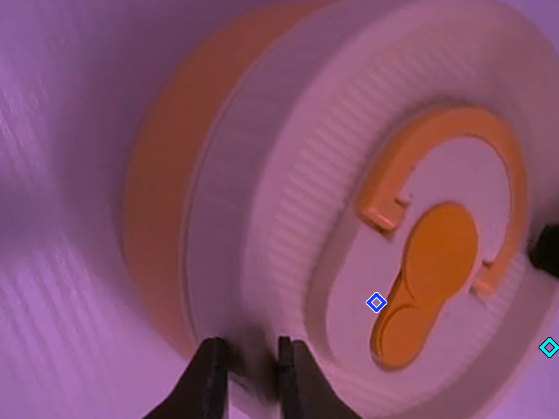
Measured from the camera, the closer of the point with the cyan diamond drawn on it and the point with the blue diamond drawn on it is the point with the blue diamond drawn on it.
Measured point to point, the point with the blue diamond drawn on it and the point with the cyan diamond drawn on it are 0.218 m apart.
